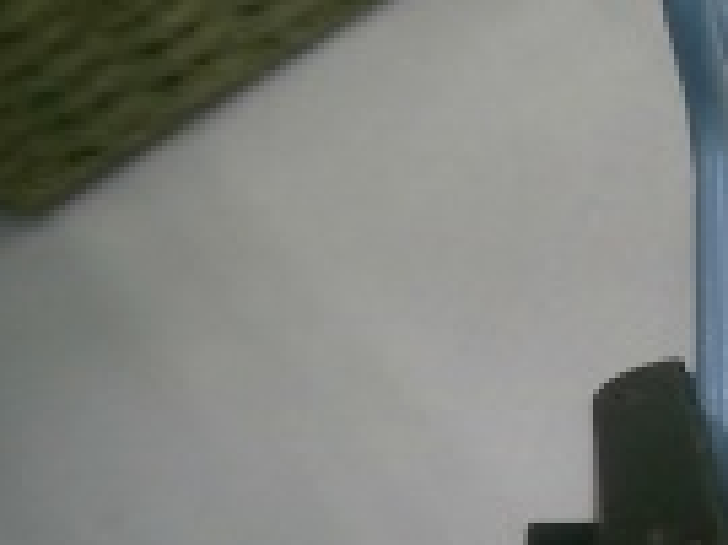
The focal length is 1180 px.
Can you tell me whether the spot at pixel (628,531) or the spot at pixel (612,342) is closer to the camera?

That would be the spot at pixel (628,531).

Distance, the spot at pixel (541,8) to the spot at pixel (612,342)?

Just about 4.4 in.

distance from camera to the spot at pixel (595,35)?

The spot at pixel (595,35) sits about 12.7 in away.

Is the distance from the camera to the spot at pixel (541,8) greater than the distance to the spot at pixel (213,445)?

Yes.

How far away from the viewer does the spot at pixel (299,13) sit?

Somewhere near 13.4 in.

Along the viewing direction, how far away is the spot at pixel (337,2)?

The depth is 13.5 in.

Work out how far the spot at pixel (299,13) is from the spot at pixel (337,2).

It comes to 0.4 in.

